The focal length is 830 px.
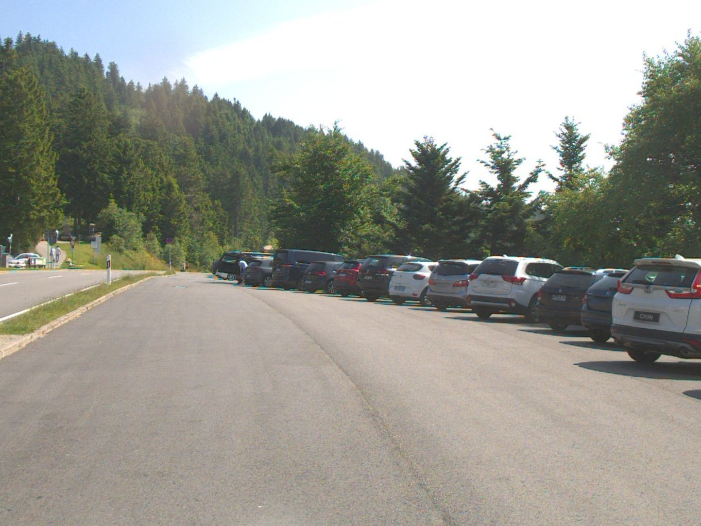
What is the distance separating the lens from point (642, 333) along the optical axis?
12.7m

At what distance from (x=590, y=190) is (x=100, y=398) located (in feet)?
80.4

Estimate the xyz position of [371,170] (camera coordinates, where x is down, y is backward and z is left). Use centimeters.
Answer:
(-526, -4999, -123)

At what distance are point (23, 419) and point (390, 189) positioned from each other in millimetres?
44385

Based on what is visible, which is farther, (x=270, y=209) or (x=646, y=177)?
(x=270, y=209)

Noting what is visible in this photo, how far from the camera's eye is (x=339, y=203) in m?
49.5

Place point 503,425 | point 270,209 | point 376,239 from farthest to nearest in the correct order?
point 270,209, point 376,239, point 503,425

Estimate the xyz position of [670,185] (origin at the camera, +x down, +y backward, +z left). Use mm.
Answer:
(-2381, -27389, -10306)

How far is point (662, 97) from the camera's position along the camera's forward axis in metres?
24.2

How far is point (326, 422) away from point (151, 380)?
2.91 m

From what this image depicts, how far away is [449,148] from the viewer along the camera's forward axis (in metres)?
44.1

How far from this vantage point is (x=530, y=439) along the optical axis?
728cm

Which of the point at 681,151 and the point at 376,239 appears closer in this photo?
the point at 681,151

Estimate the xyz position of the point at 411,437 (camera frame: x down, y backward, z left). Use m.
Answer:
(1.37, -6.90, -0.50)

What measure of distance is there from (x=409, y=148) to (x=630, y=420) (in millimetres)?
37373

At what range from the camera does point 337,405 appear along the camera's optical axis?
8225 mm

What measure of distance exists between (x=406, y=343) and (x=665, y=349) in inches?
161

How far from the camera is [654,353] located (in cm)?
1385

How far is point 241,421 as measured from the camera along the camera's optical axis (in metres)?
7.36

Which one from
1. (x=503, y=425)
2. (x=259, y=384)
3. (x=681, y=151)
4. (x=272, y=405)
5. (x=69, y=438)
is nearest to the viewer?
(x=69, y=438)

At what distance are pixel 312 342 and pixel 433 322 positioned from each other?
6.27 meters

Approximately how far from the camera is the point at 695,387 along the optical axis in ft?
34.6

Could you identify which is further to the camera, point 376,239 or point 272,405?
point 376,239
